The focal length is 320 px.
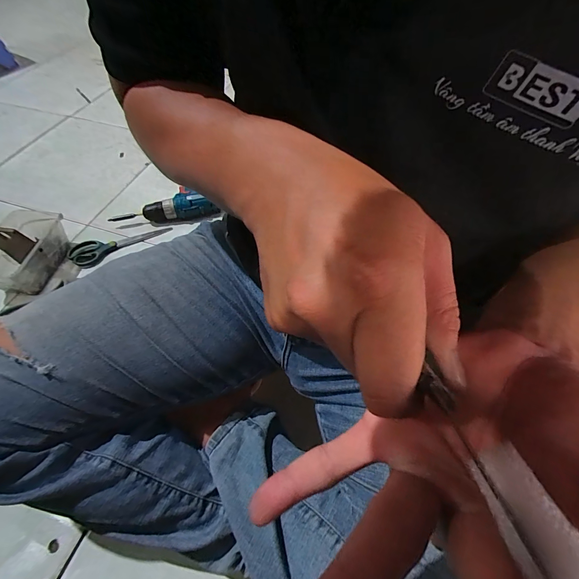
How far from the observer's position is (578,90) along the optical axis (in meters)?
0.14

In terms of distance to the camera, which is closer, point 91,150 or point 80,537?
point 80,537

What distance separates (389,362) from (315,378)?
25.9cm

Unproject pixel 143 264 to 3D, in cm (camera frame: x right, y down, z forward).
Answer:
(-17.1, -2.9, 37.8)

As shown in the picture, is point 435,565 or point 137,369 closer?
point 435,565

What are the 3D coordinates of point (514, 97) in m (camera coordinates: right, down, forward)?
(0.109, -0.093, 0.156)

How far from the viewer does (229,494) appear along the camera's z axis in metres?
0.37

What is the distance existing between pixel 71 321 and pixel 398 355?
0.35m

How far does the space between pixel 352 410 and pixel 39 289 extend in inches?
26.08

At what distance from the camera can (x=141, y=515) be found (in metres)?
0.34

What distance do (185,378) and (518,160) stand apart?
0.47 meters

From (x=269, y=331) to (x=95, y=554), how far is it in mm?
383

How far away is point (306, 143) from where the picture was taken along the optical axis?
17.2 centimetres

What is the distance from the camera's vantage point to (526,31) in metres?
0.36

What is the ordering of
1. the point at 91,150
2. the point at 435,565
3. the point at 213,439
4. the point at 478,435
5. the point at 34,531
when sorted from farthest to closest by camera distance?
the point at 91,150
the point at 34,531
the point at 213,439
the point at 435,565
the point at 478,435

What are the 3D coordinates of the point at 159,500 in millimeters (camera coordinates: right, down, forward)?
(-140, 228, 347)

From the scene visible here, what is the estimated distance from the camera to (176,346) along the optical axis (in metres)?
0.35

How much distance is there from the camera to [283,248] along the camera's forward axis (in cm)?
14.2

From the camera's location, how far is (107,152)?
96.6 cm

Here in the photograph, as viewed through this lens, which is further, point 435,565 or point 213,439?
point 213,439

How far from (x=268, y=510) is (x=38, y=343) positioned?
0.31 metres

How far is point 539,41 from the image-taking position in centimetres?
35.9

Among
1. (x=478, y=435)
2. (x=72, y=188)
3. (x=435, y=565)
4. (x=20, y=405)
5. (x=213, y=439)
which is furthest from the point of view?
(x=72, y=188)
